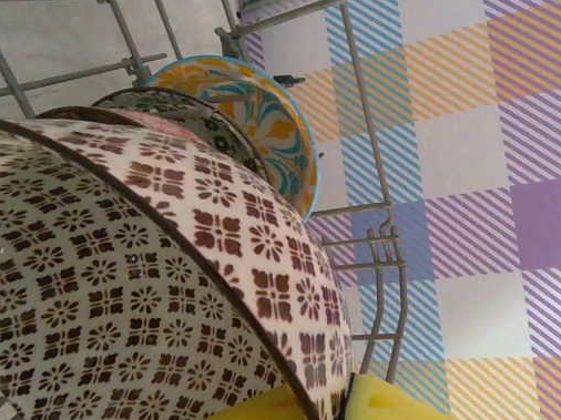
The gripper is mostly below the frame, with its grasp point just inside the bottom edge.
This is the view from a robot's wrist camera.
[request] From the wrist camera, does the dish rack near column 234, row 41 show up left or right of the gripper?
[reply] left
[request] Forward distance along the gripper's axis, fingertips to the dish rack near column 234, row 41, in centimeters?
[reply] 26.4
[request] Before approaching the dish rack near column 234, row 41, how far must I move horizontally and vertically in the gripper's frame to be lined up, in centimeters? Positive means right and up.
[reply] (-6.4, 6.3)
